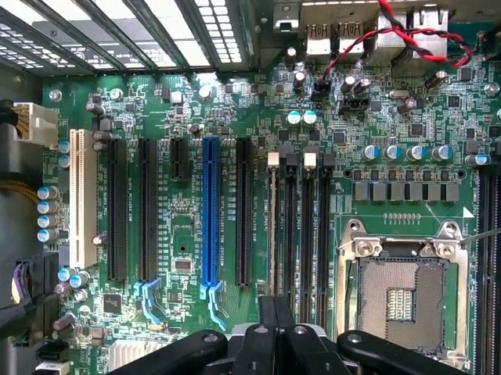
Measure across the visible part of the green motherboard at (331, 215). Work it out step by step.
Real size ≈ 24.0 cm
Opposite edges: (97, 217), (483, 214)
Size in the image = √((483 − 97)² + (217 − 214)²) = 386 px
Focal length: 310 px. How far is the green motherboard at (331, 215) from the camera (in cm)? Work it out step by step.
Distance = focal length × real size ÷ size in the image = 310 × 24.0 ÷ 386 = 19.3 cm
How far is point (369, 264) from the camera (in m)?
0.186
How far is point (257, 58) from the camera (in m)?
0.183
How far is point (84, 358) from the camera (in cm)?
20.4
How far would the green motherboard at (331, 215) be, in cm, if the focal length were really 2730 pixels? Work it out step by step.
Distance = focal length × real size ÷ size in the image = 2730 × 24.0 ÷ 386 = 169.7 cm
